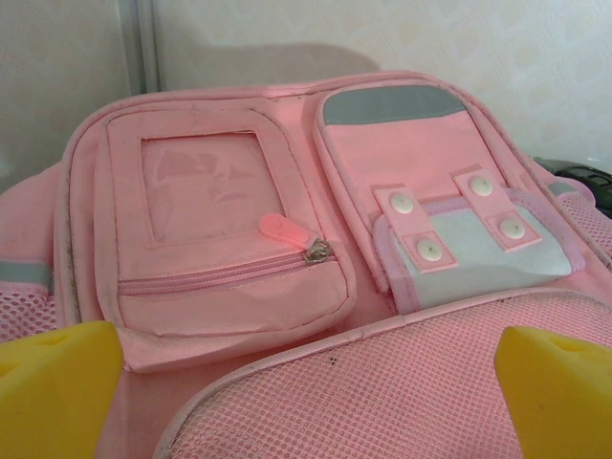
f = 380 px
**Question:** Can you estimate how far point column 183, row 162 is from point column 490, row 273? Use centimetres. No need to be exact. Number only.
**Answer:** 18

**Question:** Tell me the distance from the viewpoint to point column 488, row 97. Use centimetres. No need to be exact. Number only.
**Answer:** 43

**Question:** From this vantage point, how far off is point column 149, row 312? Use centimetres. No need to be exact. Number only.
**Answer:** 15

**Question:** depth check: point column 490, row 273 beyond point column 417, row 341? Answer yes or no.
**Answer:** Yes

